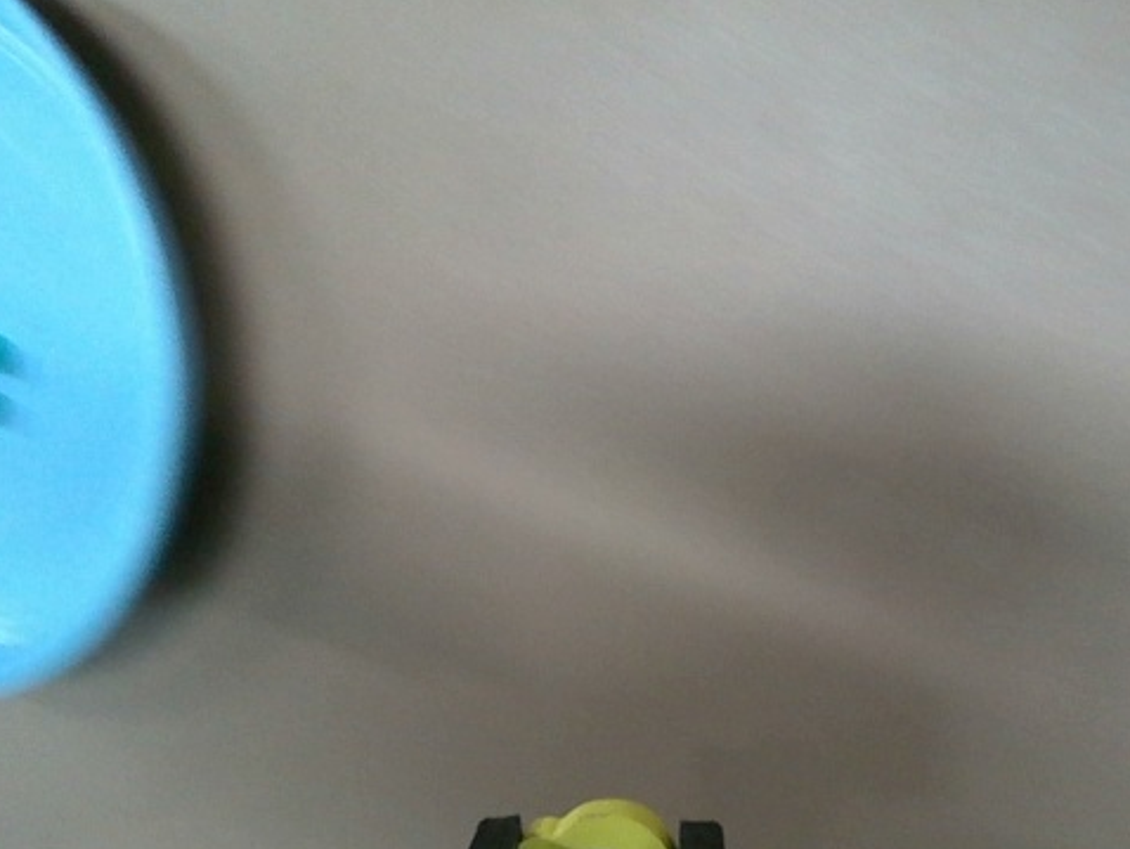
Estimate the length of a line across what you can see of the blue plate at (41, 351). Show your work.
True size ≈ 15.5 cm
Edges: (42, 27), (42, 679)
Size in pixels = 679 - 27 = 652 px
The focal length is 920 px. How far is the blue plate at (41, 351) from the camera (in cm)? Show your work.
Distance = focal length × true size / size in pixels = 920 × 15.5 / 652 = 21.9 cm
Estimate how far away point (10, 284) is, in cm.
23.2
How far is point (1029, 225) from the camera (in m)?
0.181
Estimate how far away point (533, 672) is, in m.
0.232
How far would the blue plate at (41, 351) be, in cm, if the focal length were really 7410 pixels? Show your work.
Distance = focal length × true size / size in pixels = 7410 × 15.5 / 652 = 176.2 cm
